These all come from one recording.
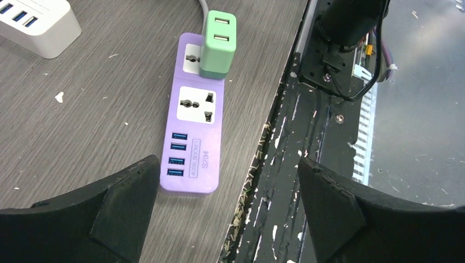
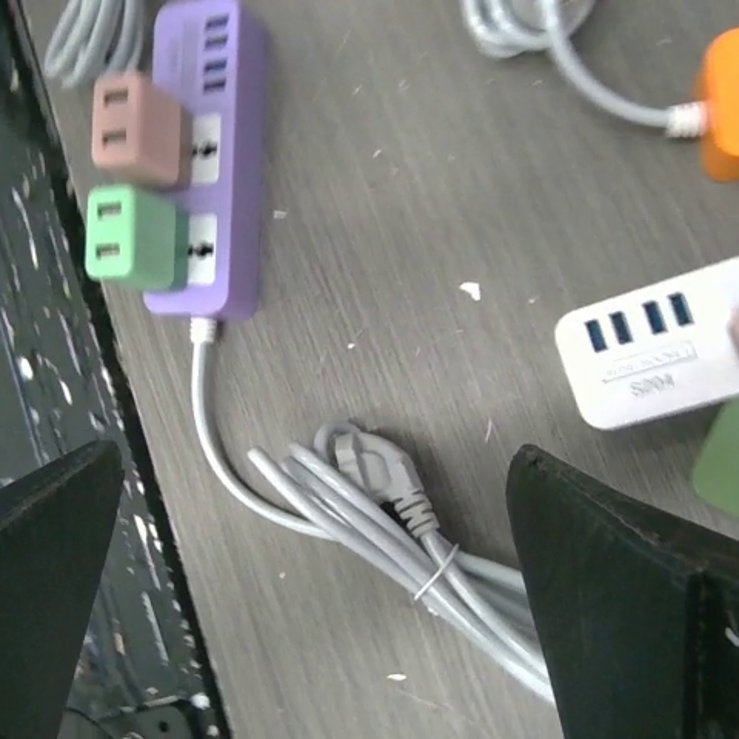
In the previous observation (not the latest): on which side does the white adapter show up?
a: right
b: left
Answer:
b
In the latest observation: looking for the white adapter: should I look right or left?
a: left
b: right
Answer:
b
